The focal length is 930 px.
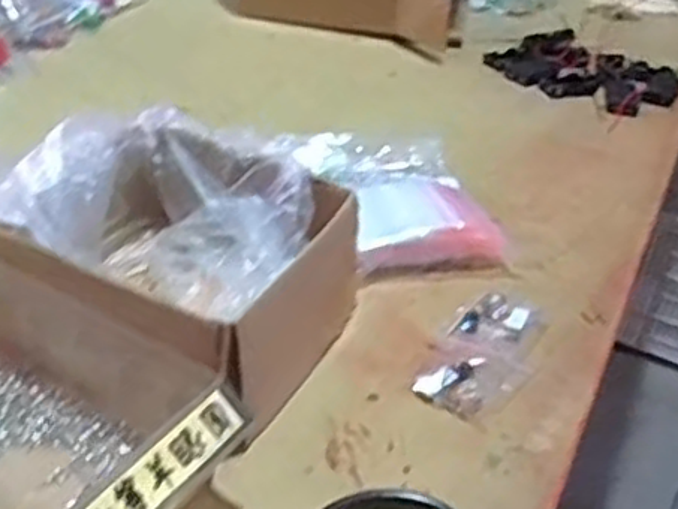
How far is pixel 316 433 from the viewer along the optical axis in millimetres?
539

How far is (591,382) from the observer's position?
59.6 cm

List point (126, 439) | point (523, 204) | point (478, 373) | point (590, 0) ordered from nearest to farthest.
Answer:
1. point (126, 439)
2. point (478, 373)
3. point (523, 204)
4. point (590, 0)

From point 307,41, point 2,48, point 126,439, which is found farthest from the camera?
point 307,41

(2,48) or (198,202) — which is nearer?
(198,202)

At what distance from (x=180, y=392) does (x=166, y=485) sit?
73 millimetres

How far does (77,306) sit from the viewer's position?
0.51 metres

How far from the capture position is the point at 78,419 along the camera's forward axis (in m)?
0.52

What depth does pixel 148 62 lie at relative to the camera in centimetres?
101.0

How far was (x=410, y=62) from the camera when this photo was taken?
3.404 ft

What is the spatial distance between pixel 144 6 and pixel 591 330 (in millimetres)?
702

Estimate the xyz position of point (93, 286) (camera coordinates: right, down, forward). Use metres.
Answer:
(-0.131, 0.017, 0.498)

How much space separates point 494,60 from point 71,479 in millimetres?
737

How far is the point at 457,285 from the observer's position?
2.234 feet

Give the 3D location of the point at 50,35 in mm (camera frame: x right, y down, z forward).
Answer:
(-305, -232, 981)

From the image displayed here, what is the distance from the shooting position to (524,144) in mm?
898

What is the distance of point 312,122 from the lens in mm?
913

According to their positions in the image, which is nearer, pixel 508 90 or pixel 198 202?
pixel 198 202

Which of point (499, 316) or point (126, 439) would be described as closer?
point (126, 439)

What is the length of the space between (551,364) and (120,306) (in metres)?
0.28

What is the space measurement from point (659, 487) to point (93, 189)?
125.7cm

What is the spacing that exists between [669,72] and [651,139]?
165 mm

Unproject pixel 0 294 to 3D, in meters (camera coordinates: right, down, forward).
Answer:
(-0.197, 0.023, 0.540)
